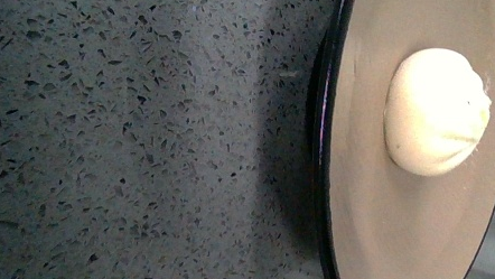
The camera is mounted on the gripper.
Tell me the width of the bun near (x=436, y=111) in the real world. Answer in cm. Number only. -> 4.5
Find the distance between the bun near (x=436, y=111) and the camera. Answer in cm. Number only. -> 18.6
